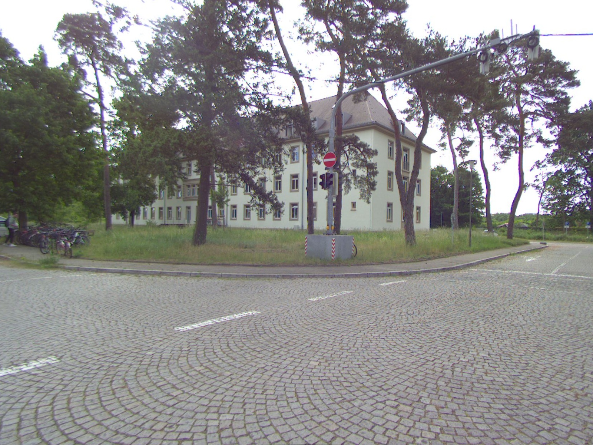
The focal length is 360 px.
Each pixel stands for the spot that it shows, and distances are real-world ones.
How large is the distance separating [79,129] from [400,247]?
2290 cm

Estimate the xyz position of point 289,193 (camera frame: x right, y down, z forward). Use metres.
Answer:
(-0.83, -3.51, 46.68)

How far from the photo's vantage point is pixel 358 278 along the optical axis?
33.0 feet

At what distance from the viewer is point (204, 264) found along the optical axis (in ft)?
40.3

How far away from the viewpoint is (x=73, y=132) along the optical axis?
2274 centimetres

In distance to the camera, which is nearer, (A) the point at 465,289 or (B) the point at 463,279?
(A) the point at 465,289

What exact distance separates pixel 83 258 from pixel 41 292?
23.1 ft

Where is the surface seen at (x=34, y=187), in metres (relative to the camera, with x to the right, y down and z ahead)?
(-17.40, -2.23, 24.79)

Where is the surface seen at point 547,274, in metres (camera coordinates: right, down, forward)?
(7.98, 1.58, 11.37)

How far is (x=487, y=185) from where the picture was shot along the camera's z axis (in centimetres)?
4312

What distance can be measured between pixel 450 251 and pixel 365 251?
6.07 metres

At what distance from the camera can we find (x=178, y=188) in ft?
209

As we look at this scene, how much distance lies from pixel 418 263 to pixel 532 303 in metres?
6.85

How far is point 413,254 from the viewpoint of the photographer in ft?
52.5

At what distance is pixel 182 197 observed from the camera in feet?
205

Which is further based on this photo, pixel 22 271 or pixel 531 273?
pixel 531 273

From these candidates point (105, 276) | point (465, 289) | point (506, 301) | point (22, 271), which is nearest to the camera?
point (506, 301)

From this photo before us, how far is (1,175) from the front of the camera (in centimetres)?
2271

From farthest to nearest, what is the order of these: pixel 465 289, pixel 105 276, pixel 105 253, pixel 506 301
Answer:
pixel 105 253, pixel 105 276, pixel 465 289, pixel 506 301

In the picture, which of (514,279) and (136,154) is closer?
(514,279)

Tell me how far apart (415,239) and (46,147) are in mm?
22290

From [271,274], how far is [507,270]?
7.95 meters

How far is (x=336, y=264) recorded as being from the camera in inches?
511
